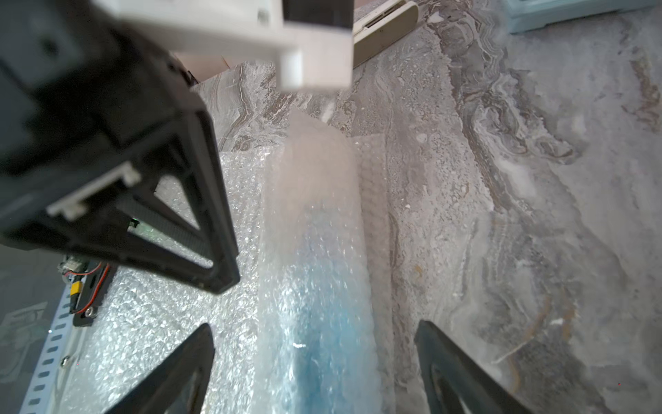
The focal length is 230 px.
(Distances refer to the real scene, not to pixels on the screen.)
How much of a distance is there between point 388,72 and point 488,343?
0.266 metres

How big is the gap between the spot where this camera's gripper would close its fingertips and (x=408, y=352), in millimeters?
98

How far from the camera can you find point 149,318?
237 mm

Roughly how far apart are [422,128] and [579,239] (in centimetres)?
13.8

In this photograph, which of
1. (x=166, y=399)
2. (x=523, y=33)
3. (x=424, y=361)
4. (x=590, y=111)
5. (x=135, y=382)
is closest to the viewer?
(x=166, y=399)

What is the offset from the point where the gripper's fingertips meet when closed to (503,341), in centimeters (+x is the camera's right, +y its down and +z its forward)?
(11.6, 3.0, 5.0)

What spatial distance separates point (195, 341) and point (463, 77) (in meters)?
0.302

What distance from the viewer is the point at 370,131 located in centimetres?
25.0

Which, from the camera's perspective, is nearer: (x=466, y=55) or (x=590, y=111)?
(x=590, y=111)

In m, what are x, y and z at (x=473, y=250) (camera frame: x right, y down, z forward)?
(0.116, 0.032, 0.171)

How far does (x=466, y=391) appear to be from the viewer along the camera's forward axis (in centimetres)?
6.6

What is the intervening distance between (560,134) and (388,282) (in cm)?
17.8

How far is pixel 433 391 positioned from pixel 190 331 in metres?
0.215

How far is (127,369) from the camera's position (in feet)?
0.730

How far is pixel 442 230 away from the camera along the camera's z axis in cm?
18.4

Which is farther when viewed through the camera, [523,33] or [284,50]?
[523,33]

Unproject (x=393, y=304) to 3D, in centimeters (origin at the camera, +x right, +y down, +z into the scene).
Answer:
(5.7, 7.0, 17.3)

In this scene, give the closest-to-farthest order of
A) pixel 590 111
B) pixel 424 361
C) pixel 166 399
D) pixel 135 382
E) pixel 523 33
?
pixel 166 399 → pixel 424 361 → pixel 590 111 → pixel 135 382 → pixel 523 33

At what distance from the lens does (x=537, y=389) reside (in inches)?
5.19

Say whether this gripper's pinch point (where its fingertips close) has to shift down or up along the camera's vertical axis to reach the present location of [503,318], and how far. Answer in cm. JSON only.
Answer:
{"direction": "down", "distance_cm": 1.8}

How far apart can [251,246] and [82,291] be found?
0.718ft

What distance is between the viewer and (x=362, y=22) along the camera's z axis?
289 millimetres

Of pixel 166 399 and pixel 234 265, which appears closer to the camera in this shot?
pixel 166 399

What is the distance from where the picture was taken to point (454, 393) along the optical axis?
79 millimetres

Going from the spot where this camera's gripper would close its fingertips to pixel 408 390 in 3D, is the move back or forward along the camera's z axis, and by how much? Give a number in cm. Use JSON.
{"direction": "forward", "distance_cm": 5.5}

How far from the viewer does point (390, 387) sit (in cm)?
15.3

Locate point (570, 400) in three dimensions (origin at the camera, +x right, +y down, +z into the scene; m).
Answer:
(0.138, 0.100, 0.127)
